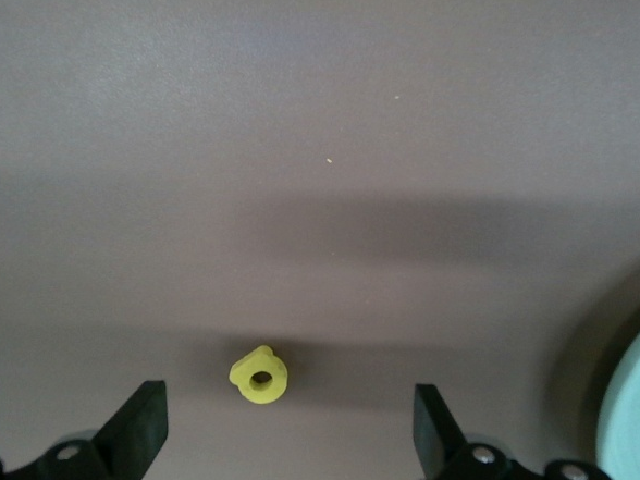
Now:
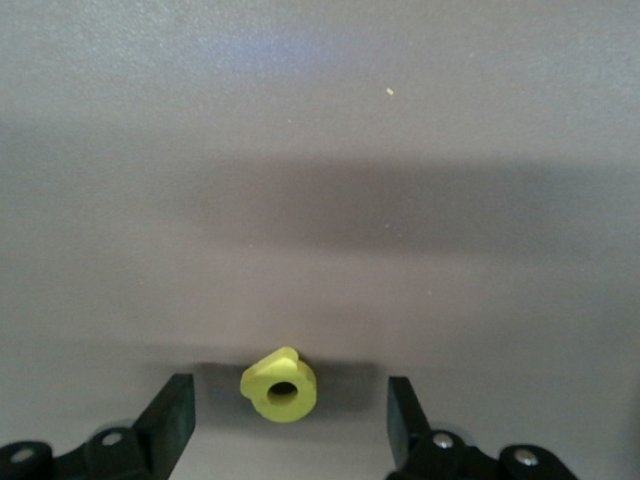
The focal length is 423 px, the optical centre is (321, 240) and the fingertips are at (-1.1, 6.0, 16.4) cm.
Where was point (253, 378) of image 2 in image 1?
[238, 370]
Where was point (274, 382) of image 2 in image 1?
[254, 372]
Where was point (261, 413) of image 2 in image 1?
[245, 396]
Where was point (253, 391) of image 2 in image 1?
[238, 379]
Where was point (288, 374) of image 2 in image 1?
[265, 366]
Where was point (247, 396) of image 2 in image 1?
[234, 383]
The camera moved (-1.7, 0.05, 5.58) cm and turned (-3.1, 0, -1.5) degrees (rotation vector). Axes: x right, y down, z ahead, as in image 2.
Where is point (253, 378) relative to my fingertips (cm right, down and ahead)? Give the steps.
Same point in image 1: (238, 370)
Lens distortion: small
With the camera's turn undone = (238, 370) rotated by (3.1, 0, 1.5) degrees = (236, 343)
Shift in y = 343 − 378 = -35 px
Pixels from centre = 343 − 240 = 103 px
Depth = (focal length × move down − pixels from centre × move ahead) ÷ shift = (423 × 0.05 − 103 × 5.58) ÷ (-35) = (21.15 − 574.74) ÷ (-35) = -553.59 ÷ (-35) = 15.8 cm
Right of the camera = (x − centre x) × depth ÷ focal length = (253 − 321) × 15.8 ÷ 423 = -2.5 cm
Down from the camera = (y − centre y) × depth ÷ focal length = (378 − 240) × 15.8 ÷ 423 = 5.2 cm
From the fingertips = (right, down, depth) − fingertips = (-2.5, 5.2, 15.8) − (-1.1, 6.0, 16.4) = (-1.4, -0.8, -0.6) cm
Between the fingers? yes
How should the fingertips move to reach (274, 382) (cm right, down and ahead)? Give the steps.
Same point in image 1: (254, 372)
Lens distortion: small
With the camera's turn undone = (254, 372) rotated by (3.1, 0, 1.5) degrees = (252, 346)
Shift in y = 346 − 382 = -36 px
Pixels from centre = 346 − 240 = 106 px
Depth = (focal length × move down − pixels from centre × move ahead) ÷ shift = (423 × 0.05 − 106 × 5.58) ÷ (-36) = (21.15 − 591.48) ÷ (-36) = -570.33 ÷ (-36) = 15.8 cm
Right of the camera = (x − centre x) × depth ÷ focal length = (274 − 321) × 15.8 ÷ 423 = -1.8 cm
Down from the camera = (y − centre y) × depth ÷ focal length = (382 − 240) × 15.8 ÷ 423 = 5.3 cm
From the fingertips = (right, down, depth) − fingertips = (-1.8, 5.3, 15.8) − (-1.1, 6.0, 16.4) = (-0.7, -0.7, -0.6) cm
Between the fingers? yes
